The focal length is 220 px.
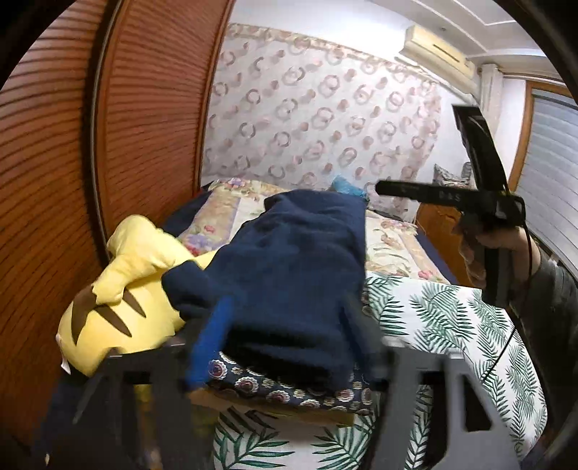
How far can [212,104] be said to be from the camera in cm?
160.9

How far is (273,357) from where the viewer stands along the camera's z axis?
128mm

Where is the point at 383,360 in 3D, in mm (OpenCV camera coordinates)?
(34, 41, 64)

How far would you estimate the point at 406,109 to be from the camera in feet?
4.978

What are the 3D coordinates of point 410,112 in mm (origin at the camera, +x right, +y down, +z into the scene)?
(1151, -1180, 1527)

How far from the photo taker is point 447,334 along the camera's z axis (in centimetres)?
27.4

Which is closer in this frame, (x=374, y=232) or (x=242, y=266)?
(x=242, y=266)

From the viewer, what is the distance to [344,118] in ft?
5.402

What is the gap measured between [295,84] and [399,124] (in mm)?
972

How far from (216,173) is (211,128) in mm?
435

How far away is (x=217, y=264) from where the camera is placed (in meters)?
0.205

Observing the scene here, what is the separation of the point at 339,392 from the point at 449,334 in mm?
278

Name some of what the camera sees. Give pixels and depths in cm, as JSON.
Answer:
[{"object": "patterned folded cloth", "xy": [289, 392], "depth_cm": 12.5}, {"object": "yellow plush toy", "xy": [123, 286], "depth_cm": 30.3}, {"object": "navy garment", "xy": [300, 275], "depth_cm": 19.3}, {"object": "leaf-print cover", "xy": [452, 318], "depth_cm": 30.7}]

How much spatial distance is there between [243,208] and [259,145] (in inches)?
41.70

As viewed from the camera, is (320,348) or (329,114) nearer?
(320,348)

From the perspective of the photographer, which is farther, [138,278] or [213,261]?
[138,278]

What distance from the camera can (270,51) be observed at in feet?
4.420

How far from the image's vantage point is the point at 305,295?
0.575ft
